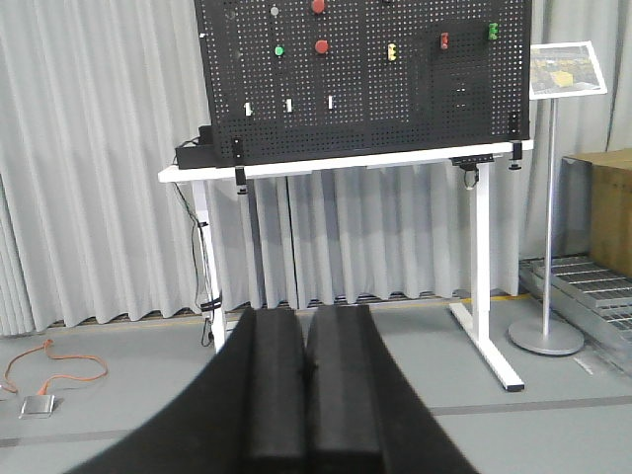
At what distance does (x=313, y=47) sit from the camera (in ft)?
4.795

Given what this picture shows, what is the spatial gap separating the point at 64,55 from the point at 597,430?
8.038ft

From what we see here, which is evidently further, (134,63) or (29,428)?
(134,63)

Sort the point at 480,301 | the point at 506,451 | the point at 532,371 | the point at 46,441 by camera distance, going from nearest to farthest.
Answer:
the point at 506,451 < the point at 46,441 < the point at 532,371 < the point at 480,301

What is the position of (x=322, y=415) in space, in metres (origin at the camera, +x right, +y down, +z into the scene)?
(0.003, 0.033, 0.082)

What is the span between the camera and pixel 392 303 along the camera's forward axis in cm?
240.5

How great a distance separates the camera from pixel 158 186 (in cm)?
232.3

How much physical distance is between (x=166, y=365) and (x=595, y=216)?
6.464ft

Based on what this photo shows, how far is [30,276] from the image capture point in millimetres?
2353

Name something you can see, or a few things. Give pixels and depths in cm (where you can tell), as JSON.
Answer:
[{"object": "orange cable", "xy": [43, 386]}, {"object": "small green button", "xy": [278, 50], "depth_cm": 145.6}, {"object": "red button", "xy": [323, 46], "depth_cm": 144.4}]

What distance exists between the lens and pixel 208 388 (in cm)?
8.5

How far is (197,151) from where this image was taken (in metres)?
1.558

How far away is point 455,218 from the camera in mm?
2382

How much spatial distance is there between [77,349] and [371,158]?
64.56 inches

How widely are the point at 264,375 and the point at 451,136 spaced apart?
1.546m

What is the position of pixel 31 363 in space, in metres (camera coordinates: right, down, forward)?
(-1.194, 0.646, 2.139)

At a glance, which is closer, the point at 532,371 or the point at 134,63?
the point at 532,371

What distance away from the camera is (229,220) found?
2.338m
